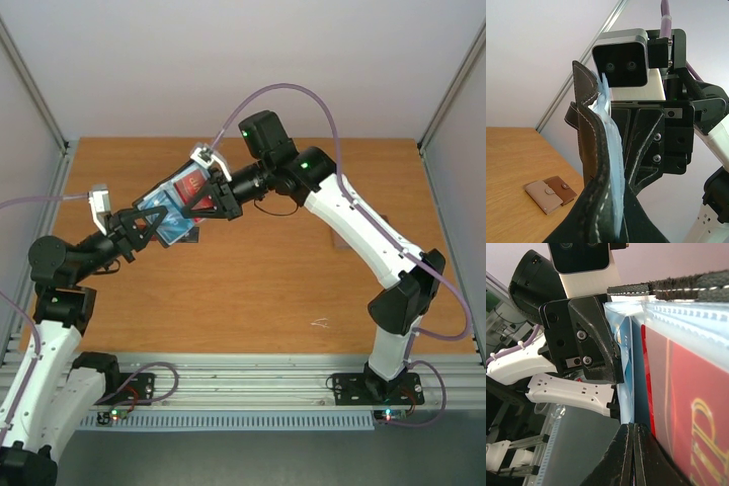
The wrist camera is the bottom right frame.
Give the two-axis move, ignoring depth, that centers the gripper on the blue card seen at 624,370. I need it in centimetres. Digits only. Use signs: + is right and down. -> [-0.5, -2.5]
Estimate how much forward motion is left before the fingertips draw level with the blue card seen at 624,370. I need it in centimetres. Digits only. -> 1.7
